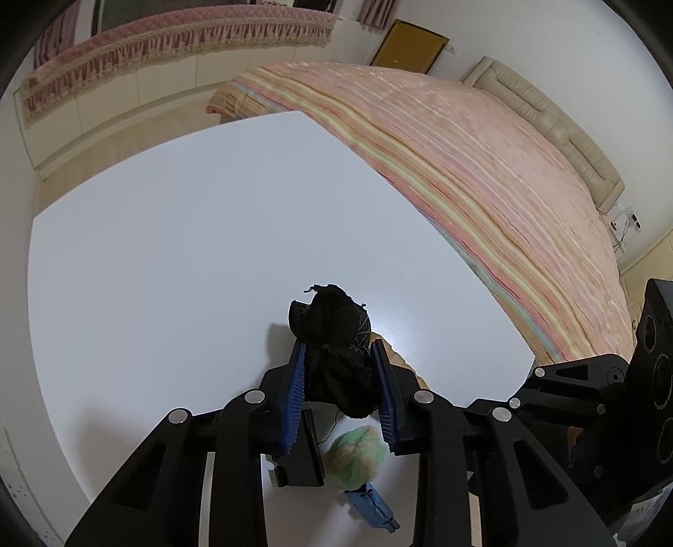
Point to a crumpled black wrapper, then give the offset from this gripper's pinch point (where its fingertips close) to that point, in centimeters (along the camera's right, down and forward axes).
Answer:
(337,337), offset (-0.1, -1.2, -2.0)

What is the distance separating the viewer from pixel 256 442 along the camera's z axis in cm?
6.3

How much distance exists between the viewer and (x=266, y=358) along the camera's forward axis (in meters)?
0.134

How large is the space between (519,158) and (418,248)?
99.0 cm

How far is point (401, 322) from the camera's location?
0.170m

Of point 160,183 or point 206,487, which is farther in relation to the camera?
point 160,183

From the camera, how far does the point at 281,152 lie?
0.222m

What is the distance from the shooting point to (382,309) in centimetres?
17.0

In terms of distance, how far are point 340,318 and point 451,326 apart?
110 mm

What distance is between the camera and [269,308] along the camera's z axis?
14.9 centimetres

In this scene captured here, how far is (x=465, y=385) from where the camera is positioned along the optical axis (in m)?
0.160

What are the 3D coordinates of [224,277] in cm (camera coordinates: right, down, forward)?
(-7.1, -0.4, 14.9)

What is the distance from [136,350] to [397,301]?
0.173 metres

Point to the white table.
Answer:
[168, 253]

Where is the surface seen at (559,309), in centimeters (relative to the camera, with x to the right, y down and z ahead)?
(44.1, 4.9, 37.9)

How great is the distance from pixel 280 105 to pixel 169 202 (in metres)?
0.490

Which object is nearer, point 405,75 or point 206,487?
point 206,487

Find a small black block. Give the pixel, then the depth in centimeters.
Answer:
(303, 446), 10.6 centimeters

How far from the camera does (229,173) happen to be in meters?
0.191

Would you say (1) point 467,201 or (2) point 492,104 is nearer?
(1) point 467,201
